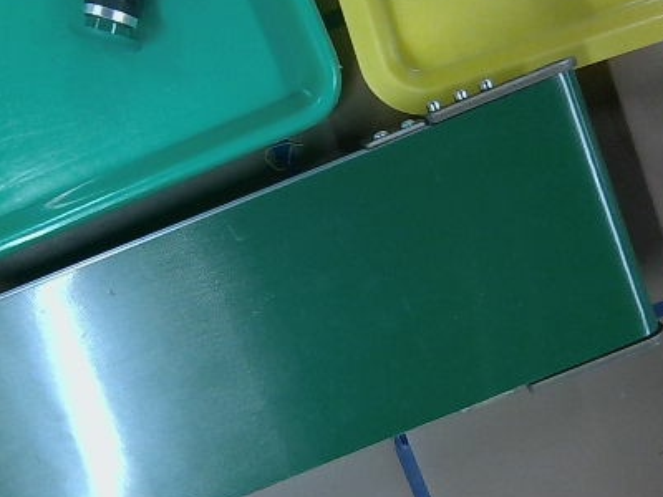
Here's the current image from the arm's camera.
Let me know how far beyond the spot at (363, 174) the spot at (237, 186) sits along the viewing direction. [inches]
2.8
Estimate the distance from the camera to the spot at (355, 312). [inches]
15.8
If I'm looking through this camera, how far away is the spot at (111, 171)? [inches]
17.9
Would you say the spot at (382, 38) sits under 7 in away from the camera? (Y/N)
N.
Tell me how far into the scene the spot at (53, 373) sits, measured from the camera. [inches]
16.1
Camera-to-spot at (396, 159) range? [inches]
15.2
